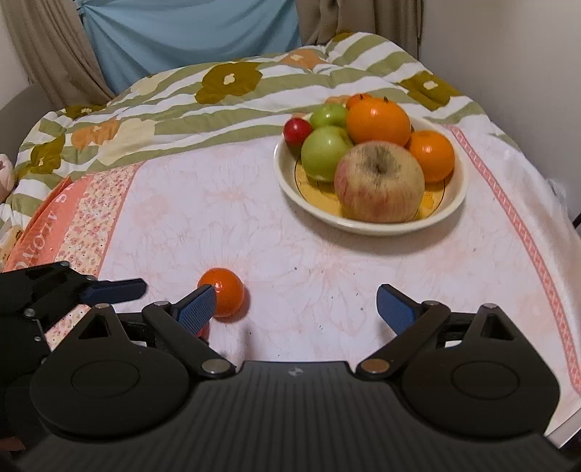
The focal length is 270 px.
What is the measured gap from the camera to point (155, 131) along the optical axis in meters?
0.728

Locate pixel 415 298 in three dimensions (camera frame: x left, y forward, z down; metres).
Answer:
(-0.095, 0.191, 0.059)

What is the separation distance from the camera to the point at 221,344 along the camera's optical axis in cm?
18.6

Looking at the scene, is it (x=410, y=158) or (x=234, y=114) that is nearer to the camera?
(x=410, y=158)

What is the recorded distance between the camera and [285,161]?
0.895 ft

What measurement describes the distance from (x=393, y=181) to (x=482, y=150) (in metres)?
0.219

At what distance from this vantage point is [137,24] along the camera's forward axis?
969 mm

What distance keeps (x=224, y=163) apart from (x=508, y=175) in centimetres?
35.8

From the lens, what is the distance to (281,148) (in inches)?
10.68

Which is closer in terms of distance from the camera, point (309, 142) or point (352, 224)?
point (352, 224)

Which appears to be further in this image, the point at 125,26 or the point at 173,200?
the point at 125,26

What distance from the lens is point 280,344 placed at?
18.3cm

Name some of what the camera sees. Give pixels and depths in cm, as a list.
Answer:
- striped flowered quilt [218, 94]: 81.8 cm
- orange patterned cloth [62, 222]: 29.6 cm
- cream bowl [450, 211]: 19.6 cm

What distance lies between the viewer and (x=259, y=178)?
0.294m

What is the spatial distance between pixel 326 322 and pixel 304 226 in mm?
91

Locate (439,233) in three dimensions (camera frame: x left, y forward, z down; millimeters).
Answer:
(-134, 224, 9)

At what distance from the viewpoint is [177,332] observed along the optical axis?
0.071 meters

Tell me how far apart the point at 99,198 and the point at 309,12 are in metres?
1.188
